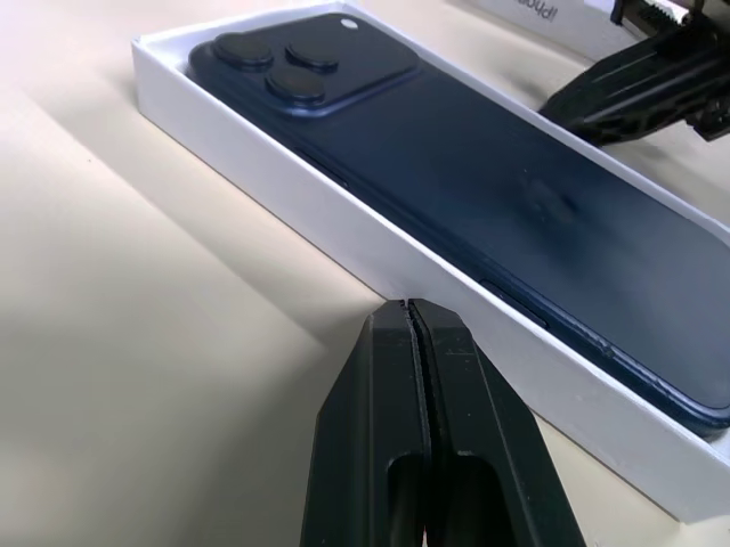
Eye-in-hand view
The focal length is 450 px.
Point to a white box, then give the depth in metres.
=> (342, 245), 0.108 m
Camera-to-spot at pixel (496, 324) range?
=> 0.089 m.
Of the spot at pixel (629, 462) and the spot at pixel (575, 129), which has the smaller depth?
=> The spot at pixel (629, 462).
